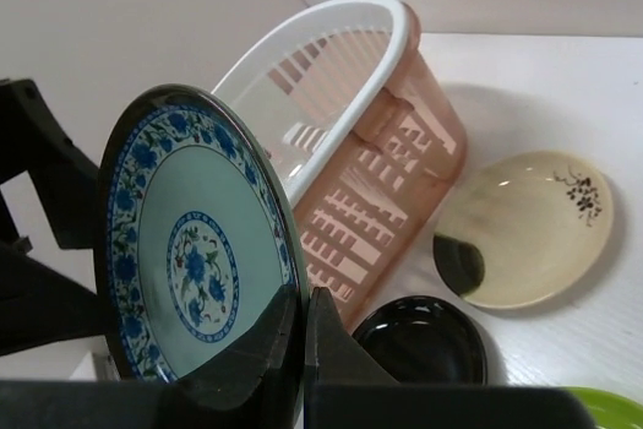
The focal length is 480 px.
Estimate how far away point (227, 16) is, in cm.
79.5
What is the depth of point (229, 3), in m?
0.791
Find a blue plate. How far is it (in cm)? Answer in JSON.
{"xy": [197, 244], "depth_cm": 19.1}
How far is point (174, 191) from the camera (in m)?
0.195
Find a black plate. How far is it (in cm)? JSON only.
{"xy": [418, 336], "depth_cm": 41.7}
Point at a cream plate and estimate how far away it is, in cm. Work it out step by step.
Pixel: (527, 224)
Edges: (439, 269), (608, 190)
Size in pixels = √((608 - 439)² + (269 - 190)²) = 187 px
Physical size ≈ 14.8 cm
Depth = focal length × physical size / size in pixels = 480 × 14.8 / 187 = 38.0 cm
